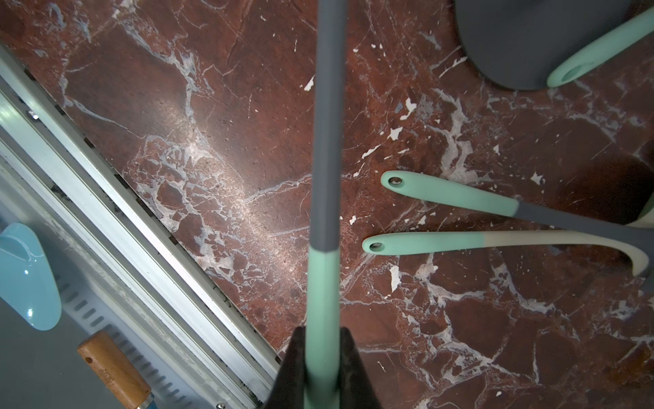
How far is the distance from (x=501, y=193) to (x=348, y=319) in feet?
0.628

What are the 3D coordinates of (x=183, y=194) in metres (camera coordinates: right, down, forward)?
(-0.125, -0.009, 0.211)

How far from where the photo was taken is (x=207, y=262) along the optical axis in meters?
0.227

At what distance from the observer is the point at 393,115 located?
20.0cm

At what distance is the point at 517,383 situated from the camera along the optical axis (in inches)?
10.82

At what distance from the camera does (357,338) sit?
25.4 centimetres

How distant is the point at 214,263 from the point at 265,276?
5.2 centimetres

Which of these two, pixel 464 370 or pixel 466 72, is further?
pixel 464 370

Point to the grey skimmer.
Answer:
(326,142)

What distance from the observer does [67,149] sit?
201 millimetres

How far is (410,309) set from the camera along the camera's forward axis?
0.246m

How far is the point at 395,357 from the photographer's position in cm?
26.1

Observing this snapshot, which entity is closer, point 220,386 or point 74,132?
point 74,132

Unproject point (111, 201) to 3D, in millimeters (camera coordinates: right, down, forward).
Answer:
(-197, -4, 218)

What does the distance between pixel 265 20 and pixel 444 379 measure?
388 mm

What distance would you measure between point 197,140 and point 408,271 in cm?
23.2

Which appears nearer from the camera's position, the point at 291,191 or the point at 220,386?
the point at 291,191

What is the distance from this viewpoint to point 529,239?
20.5 cm
